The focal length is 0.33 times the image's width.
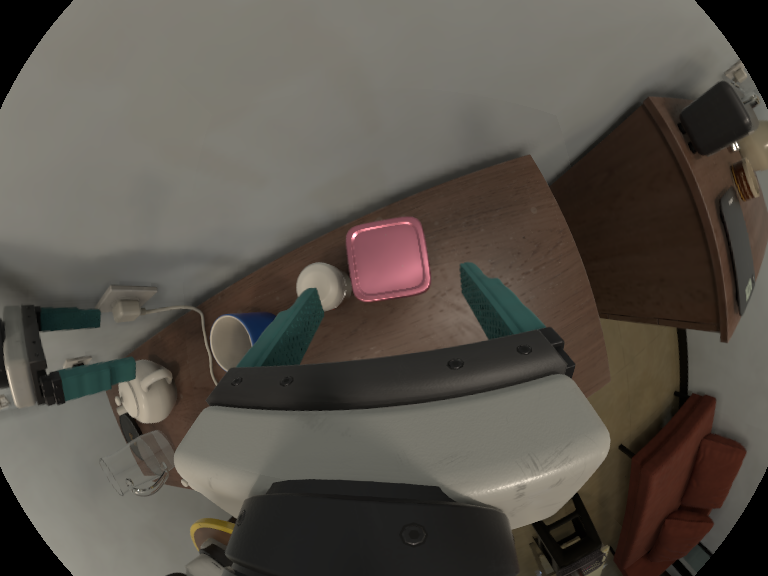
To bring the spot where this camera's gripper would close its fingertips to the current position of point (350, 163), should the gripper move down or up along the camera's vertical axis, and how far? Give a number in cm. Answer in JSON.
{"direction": "up", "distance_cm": 12.9}

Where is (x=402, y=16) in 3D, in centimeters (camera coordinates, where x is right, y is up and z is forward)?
(1.1, 15.7, 8.7)

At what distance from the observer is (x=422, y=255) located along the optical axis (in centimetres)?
23.5

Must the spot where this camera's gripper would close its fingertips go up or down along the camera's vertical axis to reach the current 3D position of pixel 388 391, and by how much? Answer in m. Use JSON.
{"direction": "down", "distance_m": 0.025}

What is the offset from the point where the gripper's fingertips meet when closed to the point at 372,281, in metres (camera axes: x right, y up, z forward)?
(-0.015, 0.008, 0.055)

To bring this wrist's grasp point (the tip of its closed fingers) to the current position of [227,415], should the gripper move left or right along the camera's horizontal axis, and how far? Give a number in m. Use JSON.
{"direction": "left", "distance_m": 0.048}

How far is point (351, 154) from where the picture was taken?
0.223 meters

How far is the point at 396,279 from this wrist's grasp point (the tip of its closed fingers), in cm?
5.4

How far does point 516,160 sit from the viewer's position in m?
0.335

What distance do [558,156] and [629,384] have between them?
152.9cm

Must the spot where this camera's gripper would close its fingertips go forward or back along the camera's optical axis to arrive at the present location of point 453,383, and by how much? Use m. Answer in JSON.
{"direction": "back", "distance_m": 0.126}

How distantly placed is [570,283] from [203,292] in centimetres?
62.1

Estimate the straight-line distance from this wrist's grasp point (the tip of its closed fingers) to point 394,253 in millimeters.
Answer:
63

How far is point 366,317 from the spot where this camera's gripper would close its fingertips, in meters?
0.178

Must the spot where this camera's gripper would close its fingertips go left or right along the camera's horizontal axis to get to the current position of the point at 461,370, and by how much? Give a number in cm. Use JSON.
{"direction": "right", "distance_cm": 1.7}

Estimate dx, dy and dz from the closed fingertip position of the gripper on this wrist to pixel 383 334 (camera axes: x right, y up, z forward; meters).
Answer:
(-0.004, -0.063, 0.168)

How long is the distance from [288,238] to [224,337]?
0.571ft

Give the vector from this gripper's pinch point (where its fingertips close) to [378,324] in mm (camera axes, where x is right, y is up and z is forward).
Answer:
(-11, -49, 169)

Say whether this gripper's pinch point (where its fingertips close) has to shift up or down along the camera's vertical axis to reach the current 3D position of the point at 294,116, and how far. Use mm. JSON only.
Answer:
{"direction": "up", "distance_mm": 124}

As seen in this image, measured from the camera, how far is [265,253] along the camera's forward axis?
36.7 cm
